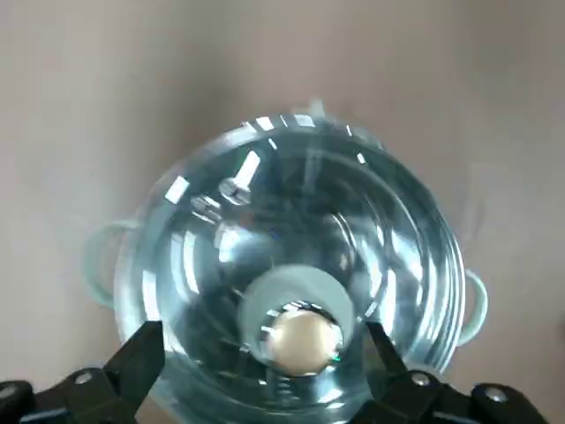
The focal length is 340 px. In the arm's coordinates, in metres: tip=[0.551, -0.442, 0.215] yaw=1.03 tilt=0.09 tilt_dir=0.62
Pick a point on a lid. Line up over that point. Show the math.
Lid: at (291, 236)
Where the gripper would land: (265, 301)
Error right in the picture ≈ 0.023 m
Error up in the picture ≈ 0.013 m
Picture right, in the arm's axes = (cos(yaw), sin(yaw)) = (cos(1.03), sin(1.03)) = (0.515, 0.857)
Picture up, in the arm's axes = (-sin(yaw), cos(yaw)) = (-0.857, 0.515)
Move = error right × picture right + error up × picture up = 0.023 × (0.515, 0.857) + 0.013 × (-0.857, 0.515) = (0.001, 0.026) m
Goal = tip + move = (0.551, -0.442) + (0.001, 0.026) = (0.552, -0.416) m
Distance to move = √(0.001² + 0.026²) = 0.026 m
Lined up already (within 0.02 m)? 0.026 ≥ 0.02, so no
